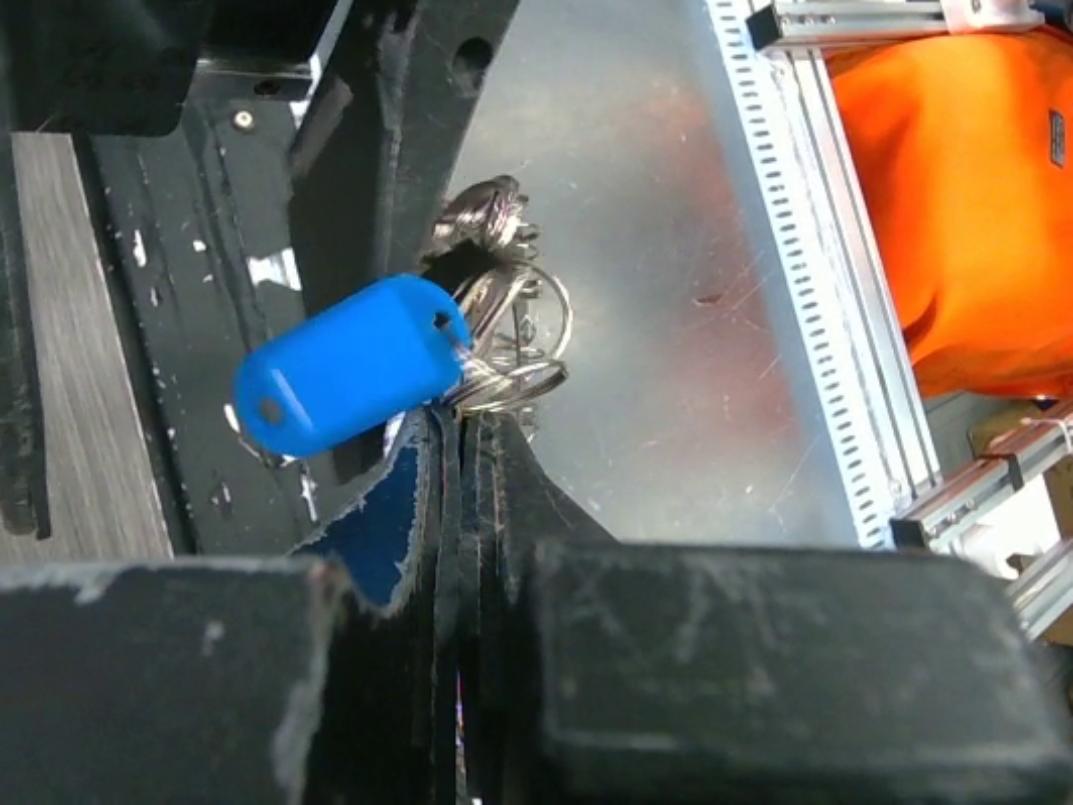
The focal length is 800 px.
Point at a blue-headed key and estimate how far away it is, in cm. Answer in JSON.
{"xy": [380, 356], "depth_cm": 13.7}
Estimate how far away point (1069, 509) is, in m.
0.765
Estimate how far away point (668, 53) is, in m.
0.590
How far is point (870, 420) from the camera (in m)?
0.640
